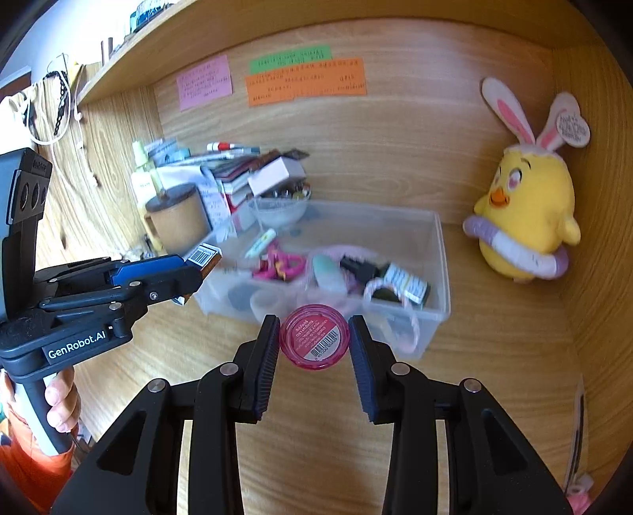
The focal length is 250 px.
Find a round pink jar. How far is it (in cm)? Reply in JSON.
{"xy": [314, 336], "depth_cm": 11.9}
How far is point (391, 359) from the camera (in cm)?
8.5
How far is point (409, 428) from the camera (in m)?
0.051
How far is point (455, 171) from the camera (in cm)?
32.2
